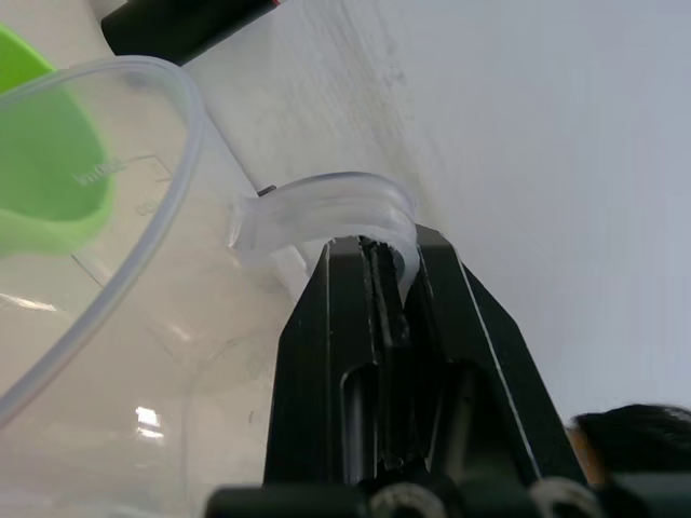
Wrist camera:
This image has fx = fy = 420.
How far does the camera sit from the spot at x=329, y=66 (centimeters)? Approximately 60.3 cm
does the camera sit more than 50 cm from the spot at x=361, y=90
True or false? True
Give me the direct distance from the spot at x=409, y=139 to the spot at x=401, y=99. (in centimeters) Approximately 6.1 cm
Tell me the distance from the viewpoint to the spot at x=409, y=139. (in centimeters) Approximately 64.3 cm
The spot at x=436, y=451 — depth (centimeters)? Approximately 6.5 cm
